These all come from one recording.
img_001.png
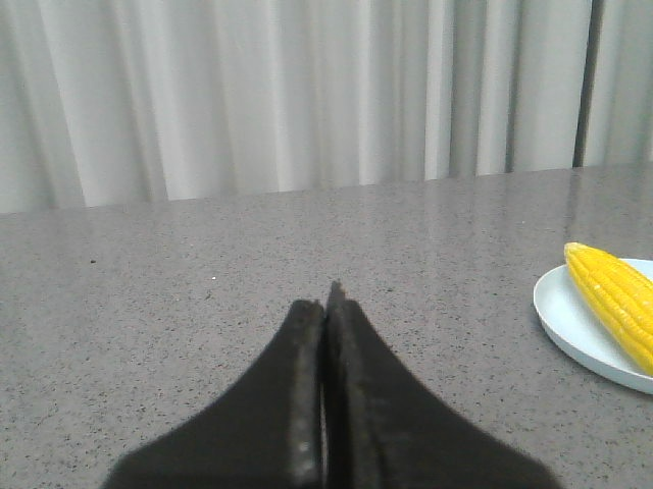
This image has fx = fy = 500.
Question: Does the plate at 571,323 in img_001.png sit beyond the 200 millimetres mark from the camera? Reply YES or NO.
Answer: YES

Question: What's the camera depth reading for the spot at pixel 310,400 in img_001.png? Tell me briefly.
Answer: Looks like 76 millimetres.

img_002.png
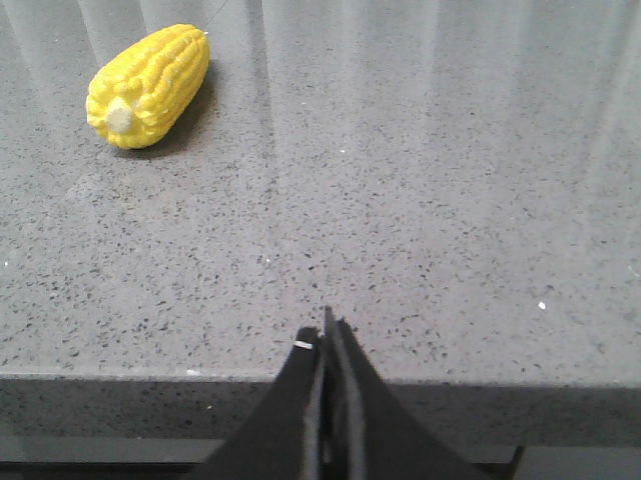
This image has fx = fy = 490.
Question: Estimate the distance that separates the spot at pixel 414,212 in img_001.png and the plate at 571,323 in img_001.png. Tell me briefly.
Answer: Roughly 296 millimetres.

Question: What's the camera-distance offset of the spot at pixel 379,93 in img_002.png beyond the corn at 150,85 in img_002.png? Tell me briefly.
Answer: 91 millimetres.

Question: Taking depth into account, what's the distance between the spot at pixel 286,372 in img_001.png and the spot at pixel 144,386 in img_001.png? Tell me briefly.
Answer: Best guess: 342 millimetres.

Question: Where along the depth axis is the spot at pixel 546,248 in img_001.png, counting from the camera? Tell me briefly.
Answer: Roughly 558 millimetres from the viewpoint.

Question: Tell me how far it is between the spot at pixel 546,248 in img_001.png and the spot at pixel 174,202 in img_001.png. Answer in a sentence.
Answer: I'd say 534 millimetres.

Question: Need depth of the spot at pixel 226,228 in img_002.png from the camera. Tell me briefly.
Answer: Around 235 millimetres.

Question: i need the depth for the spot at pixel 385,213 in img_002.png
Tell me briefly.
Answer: Somewhere near 243 millimetres.

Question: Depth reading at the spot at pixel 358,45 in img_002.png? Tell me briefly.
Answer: Roughly 470 millimetres.

